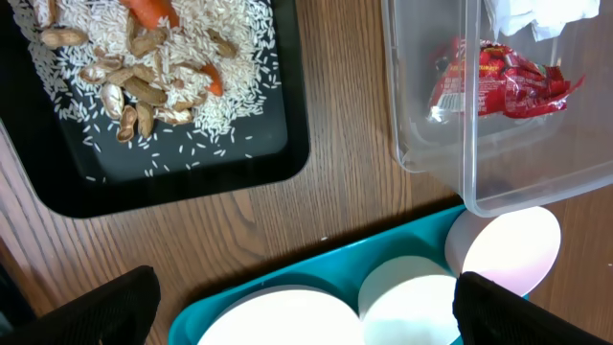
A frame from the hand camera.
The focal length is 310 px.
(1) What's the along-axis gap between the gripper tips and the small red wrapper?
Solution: Looking down the gripper's axis, the fingertips are behind the small red wrapper by 20.9 cm.
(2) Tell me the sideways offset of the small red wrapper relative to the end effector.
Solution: For the fingers to line up with the small red wrapper, the hand should shift 19.2 cm to the right.
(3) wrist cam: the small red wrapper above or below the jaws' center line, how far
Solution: The vertical component of the small red wrapper's offset from the gripper axis, in the wrist image, is 2.0 cm up.
